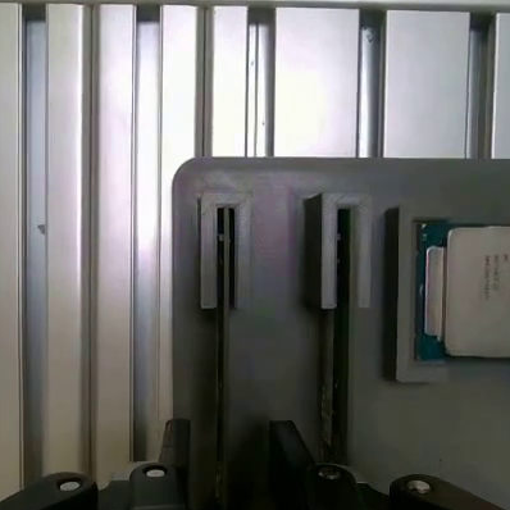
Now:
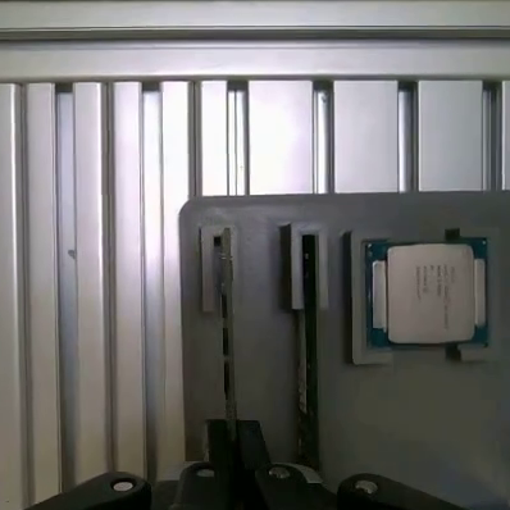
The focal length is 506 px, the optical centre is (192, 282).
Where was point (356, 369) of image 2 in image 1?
[400, 387]
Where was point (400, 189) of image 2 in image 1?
[464, 156]
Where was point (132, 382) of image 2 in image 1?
[115, 393]
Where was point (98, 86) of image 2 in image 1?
[79, 9]
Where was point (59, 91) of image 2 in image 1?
[29, 17]
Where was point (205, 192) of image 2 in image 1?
[214, 154]
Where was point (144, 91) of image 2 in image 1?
[139, 19]
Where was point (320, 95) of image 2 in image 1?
[366, 32]
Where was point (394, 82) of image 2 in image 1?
[465, 15]
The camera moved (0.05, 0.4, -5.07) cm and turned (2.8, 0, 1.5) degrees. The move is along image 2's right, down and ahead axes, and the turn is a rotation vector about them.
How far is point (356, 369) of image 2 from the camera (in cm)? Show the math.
Same point in image 1: (400, 387)
Lens distortion: small
With the camera's turn undone = (400, 387) rotated by (-2.8, 0, -1.5) degrees = (405, 408)
Shift in x = 405 - 356 = 49 px
Pixels from centre = 405 - 192 = 213 px
Depth = (focal length * move right - pixels from centre * move ahead) / shift = (506 * 0.05 - 213 * (-5.07)) / 49 = (25.3 - (-1079.91)) / 49 = 1105.21 / 49 = 22.6 cm
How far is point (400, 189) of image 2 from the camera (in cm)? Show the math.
Same point in image 1: (464, 156)
Lens distortion: small
With the camera's turn undone = (464, 156) rotated by (-2.8, 0, -1.5) degrees = (458, 175)
Shift in x = 458 - 400 = 58 px
Pixels from centre = 458 - 192 = 266 px
Depth = (focal length * move right - pixels from centre * move ahead) / shift = (506 * 0.05 - 266 * (-5.07)) / 58 = (25.3 - (-1348.62)) / 58 = 1373.92 / 58 = 23.7 cm
